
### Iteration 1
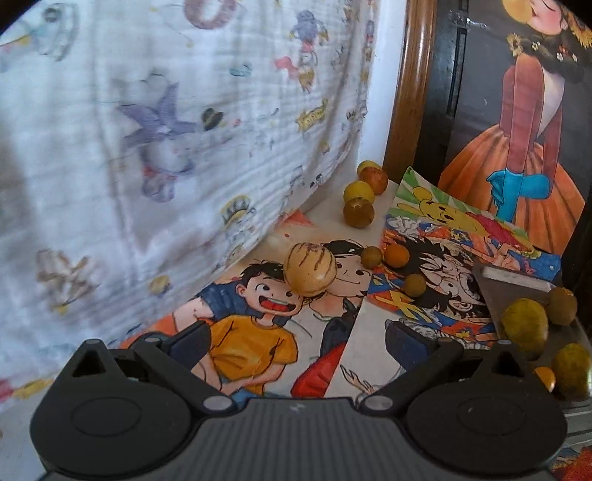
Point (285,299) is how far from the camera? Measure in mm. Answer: 265
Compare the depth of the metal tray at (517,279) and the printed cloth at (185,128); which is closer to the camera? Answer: printed cloth

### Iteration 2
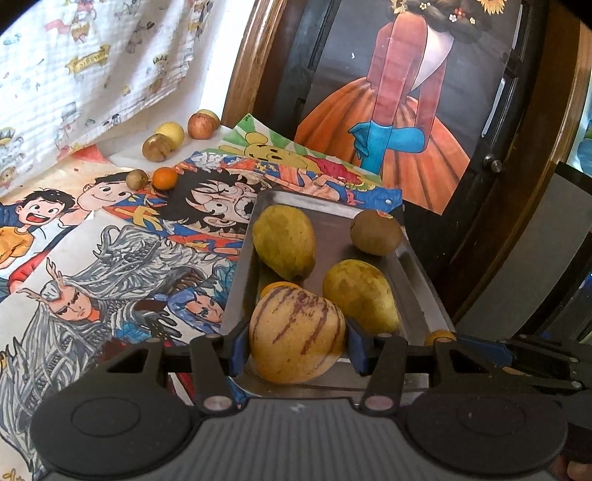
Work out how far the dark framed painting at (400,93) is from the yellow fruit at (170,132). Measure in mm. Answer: 682
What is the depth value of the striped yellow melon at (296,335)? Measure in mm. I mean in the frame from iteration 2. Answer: 115
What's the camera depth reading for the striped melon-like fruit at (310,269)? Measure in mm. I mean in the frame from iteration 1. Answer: 246
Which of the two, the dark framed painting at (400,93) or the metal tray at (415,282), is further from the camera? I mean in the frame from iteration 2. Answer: dark framed painting
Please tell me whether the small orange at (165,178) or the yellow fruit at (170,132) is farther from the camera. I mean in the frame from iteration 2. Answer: yellow fruit
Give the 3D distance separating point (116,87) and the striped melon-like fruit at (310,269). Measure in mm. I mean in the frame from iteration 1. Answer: 205
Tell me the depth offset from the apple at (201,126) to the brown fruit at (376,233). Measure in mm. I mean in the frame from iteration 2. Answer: -206
